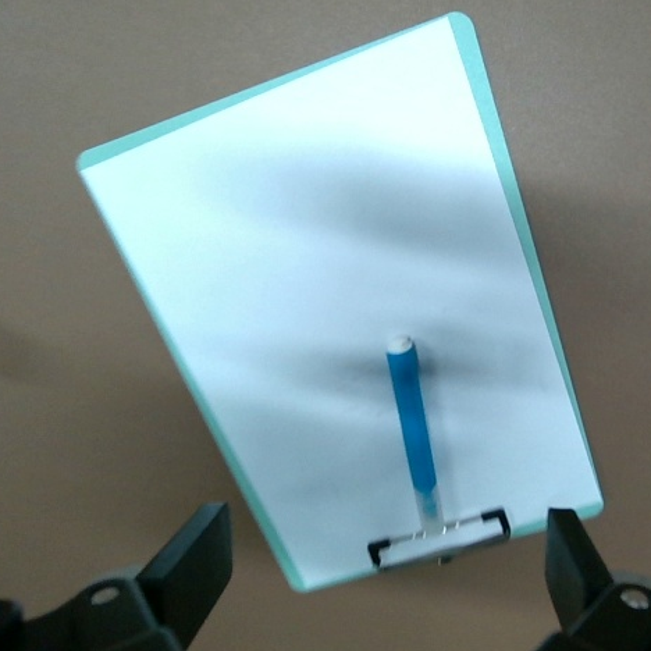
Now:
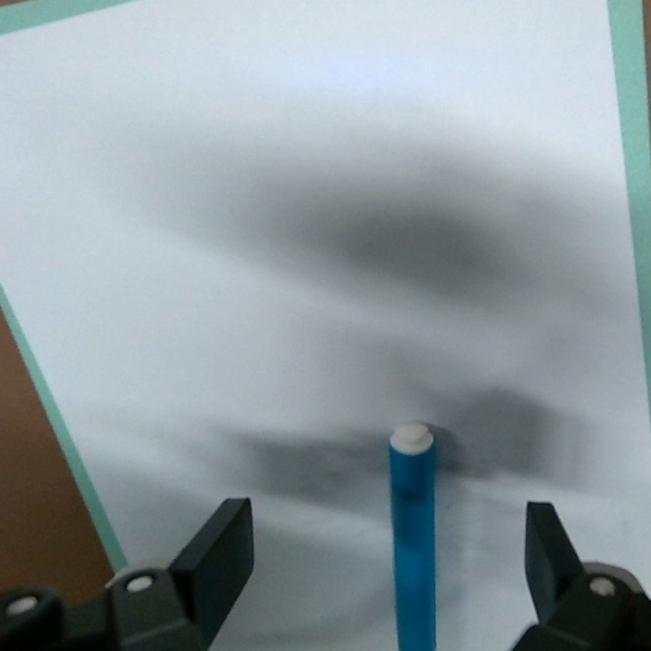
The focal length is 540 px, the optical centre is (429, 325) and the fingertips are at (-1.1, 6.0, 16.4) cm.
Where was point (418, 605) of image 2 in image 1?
[419, 452]
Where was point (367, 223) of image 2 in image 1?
[354, 214]
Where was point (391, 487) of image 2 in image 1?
[392, 379]
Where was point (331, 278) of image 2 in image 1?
[339, 251]
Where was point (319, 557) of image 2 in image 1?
[354, 432]
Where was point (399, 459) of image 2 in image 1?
[393, 358]
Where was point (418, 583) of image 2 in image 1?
[417, 437]
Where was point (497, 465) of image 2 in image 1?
[455, 357]
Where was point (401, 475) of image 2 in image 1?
[396, 369]
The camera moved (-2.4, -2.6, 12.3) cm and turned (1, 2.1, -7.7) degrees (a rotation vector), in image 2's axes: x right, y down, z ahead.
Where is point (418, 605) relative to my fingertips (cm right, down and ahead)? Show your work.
Same point in image 1: (419, 452)
Lens distortion: small
Corrected for the turn = (419, 452) rotated by (-1, -2.1, 7.7) degrees = (381, 458)
Shift in y = 458 - 605 = -147 px
Pixels from centre = 458 - 325 = 133 px
Depth = (focal length × move down - pixels from centre × move ahead) / shift = (540 × (-2.6) - 133 × 12.3) / (-147) = (-1404 - 1635.9) / (-147) = -3039.9 / (-147) = 20.7 cm
Right of the camera ≈ -0.4 cm
Down from the camera ≈ 10.9 cm
Offset = (right, down, depth) - fingertips = (-0.4, 10.9, 20.7) - (-1.1, 6.0, 16.4) = (0.7, 4.9, 4.3) cm
Between the fingers? no
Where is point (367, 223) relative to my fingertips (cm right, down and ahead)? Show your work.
Same point in image 1: (354, 214)
Lens distortion: small
Corrected for the turn = (354, 214) rotated by (-1, -2.1, 7.7) degrees = (349, 213)
Shift in x = 349 - 367 = -18 px
Pixels from centre = 349 - 429 = -80 px
Depth = (focal length × move right - pixels from centre × move ahead) / shift = (540 × (-2.4) - (-80) × 12.3) / (-18) = (-1296 - (-984)) / (-18) = -312 / (-18) = 17.3 cm
Right of the camera = (x - centre x) × depth / focal length = (367 - 429) × 17.3 / 540 = -2.0 cm
Down from the camera = (y - centre y) × depth / focal length = (223 - 325) × 17.3 / 540 = -3.3 cm
Offset = (right, down, depth) - fingertips = (-2.0, -3.3, 17.3) - (-1.1, 6.0, 16.4) = (-0.9, -9.3, 0.9) cm
Between the fingers? no
